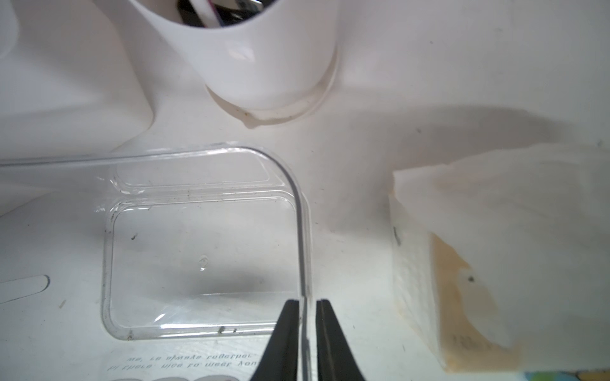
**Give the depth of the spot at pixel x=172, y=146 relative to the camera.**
approximately 0.190 m

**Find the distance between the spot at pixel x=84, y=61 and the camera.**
approximately 0.134 m

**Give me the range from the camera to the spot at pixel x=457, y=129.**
approximately 0.188 m

